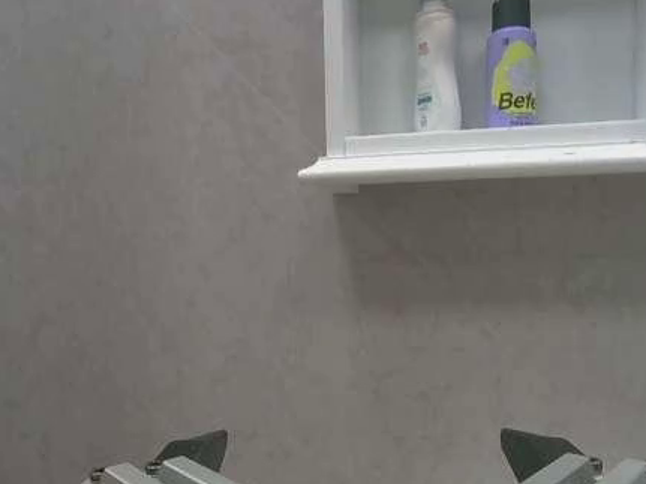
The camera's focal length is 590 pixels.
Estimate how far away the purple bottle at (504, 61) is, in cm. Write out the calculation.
True span ≈ 4.3 cm
Opposite edges: (487, 61), (537, 61)
Apparent span = 537 − 487 = 50 px
Distance from the camera = focal length × true span ÷ apparent span = 590 × 4.3 ÷ 50 = 50.7 cm
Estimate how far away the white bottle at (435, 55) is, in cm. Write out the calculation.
True span ≈ 3.5 cm
Opposite edges: (417, 55), (454, 55)
Apparent span = 454 − 417 = 37 px
Distance from the camera = focal length × true span ÷ apparent span = 590 × 3.5 ÷ 37 = 55.8 cm
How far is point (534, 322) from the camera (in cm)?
59.6
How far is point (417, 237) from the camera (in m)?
0.612
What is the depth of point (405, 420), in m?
0.637
